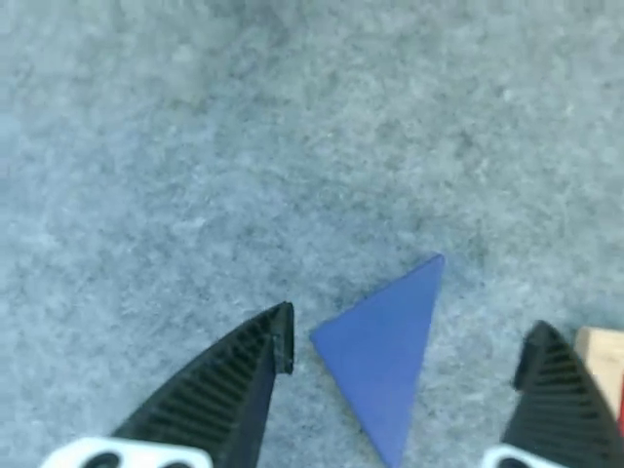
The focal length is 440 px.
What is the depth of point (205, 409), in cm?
8.6
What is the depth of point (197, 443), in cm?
7.9
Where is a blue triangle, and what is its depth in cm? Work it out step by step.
Location: (371, 346)
Opposite edges: (311, 339), (421, 362)
Size in the image = sqrt((421 - 311)^2 + (362 - 339)^2) = 112 px
Real size ≈ 3.4 cm
Distance from the camera = focal length * real size / size in the image = 440 * 3.4 / 112 = 13.4 cm
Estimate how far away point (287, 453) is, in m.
0.141
